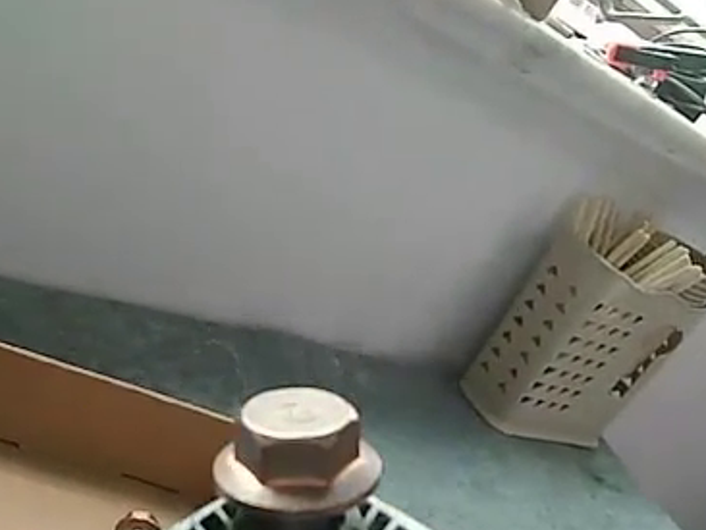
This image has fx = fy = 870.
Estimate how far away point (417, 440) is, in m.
0.621
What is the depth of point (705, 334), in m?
0.837
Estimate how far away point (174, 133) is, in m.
0.501
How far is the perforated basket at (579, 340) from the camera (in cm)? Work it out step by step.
Physical size ≈ 15.4 cm
Edge pixels: (522, 436), (628, 279)
Size in pixels = sqrt((628 - 522)^2 + (436 - 279)^2) = 189 px
Distance = focal length * physical size / size in pixels = 870 * 15.4 / 189 = 70.9 cm
